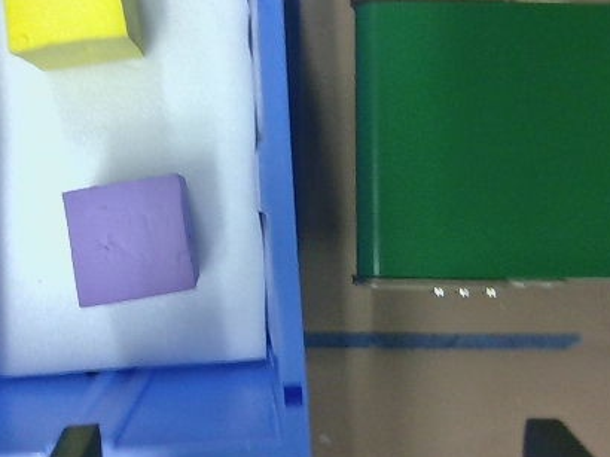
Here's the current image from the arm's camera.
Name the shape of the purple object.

a cube

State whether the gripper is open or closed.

open

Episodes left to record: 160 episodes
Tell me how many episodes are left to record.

160 episodes

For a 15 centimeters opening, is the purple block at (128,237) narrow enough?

yes

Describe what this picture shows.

A wrist camera looks down at a blue-framed tray with a white base holding a yellow block and a purple block, next to a dark green panel and a strip of blue on a brownish surface.

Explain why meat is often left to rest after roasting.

Resting lets the juices settle back through the meat so that fewer run out when it is cut.

